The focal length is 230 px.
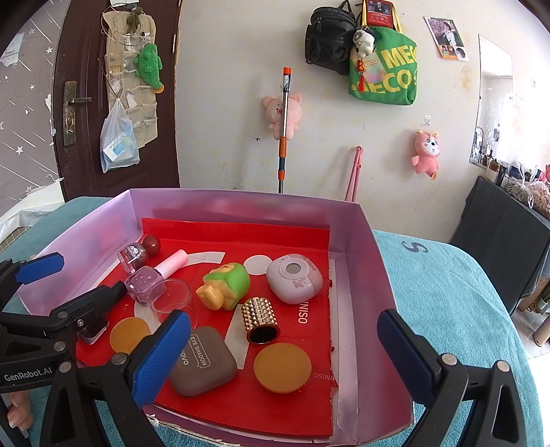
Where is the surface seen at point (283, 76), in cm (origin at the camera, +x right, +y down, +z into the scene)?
(3.1, -68.1, 88.5)

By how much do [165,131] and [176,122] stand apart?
4.38 inches

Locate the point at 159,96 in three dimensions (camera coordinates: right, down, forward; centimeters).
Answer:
(-62.9, -71.0, 98.7)

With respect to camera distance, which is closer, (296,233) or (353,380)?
(353,380)

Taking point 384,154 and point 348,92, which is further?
point 384,154

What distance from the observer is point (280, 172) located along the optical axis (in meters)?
1.06

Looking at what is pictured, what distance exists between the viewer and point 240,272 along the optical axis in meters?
0.19

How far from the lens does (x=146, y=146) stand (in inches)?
39.43

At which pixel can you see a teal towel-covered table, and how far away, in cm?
(449, 304), 18.4 cm

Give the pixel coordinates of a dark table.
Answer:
(504, 240)

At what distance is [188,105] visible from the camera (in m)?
1.14

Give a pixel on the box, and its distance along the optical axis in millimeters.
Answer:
[371,285], 153 millimeters

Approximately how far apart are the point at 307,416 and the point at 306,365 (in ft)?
0.12

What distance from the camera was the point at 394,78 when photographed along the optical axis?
726 millimetres

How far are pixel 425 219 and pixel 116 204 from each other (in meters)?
1.41

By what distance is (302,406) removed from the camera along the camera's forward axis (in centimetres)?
11.0

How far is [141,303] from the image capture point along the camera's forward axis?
7.20 inches

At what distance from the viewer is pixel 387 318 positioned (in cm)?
8.8

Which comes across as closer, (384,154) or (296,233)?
(296,233)

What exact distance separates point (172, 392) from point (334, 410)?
11.1 cm

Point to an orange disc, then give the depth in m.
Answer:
(282,367), 0.123 m

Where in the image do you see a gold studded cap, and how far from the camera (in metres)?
(262, 319), 0.150 metres

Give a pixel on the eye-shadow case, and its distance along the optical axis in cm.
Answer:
(203, 363), 12.1 cm
